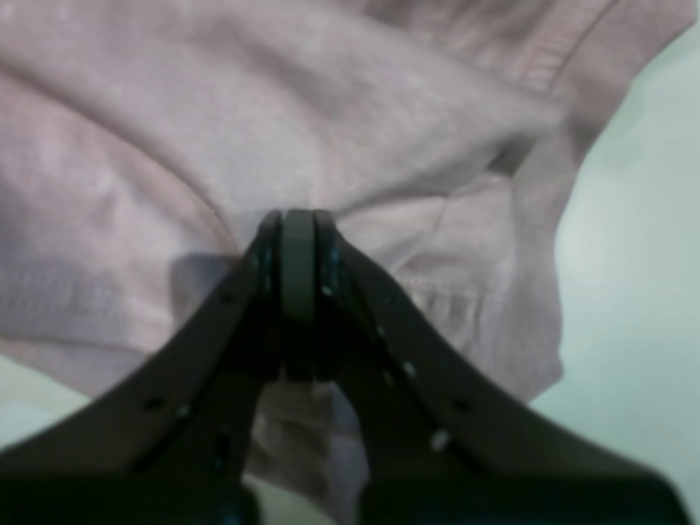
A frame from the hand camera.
In this image, the depth of pixel [677, 101] is roughly 13.6 cm.
The depth of pixel [468, 21] is 12.0 cm.
The z-distance from the camera to pixel [472, 238] is 12.1 cm.
The depth of pixel [608, 147] is 13.4 cm.
